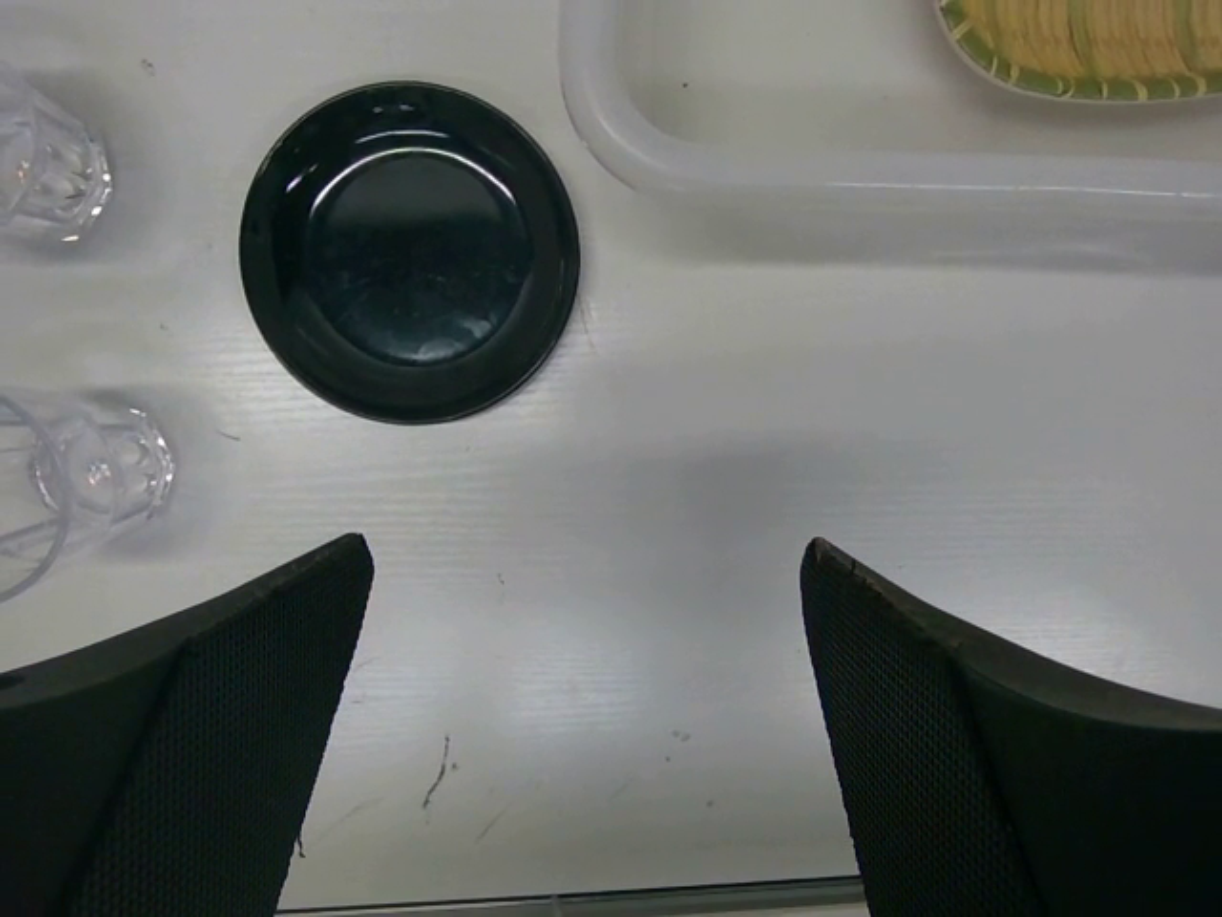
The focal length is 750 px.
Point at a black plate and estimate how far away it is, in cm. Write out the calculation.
Location: (413, 253)
Edges: (289, 133), (529, 374)
Size in the image = √((529 - 289)² + (374 - 133)²) = 340 px
Actual size ≈ 14.6 cm
Distance = focal length · actual size / size in the image = 750 · 14.6 / 340 = 32.2 cm
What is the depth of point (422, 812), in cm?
37.9
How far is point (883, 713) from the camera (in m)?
0.101
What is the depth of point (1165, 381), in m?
0.370
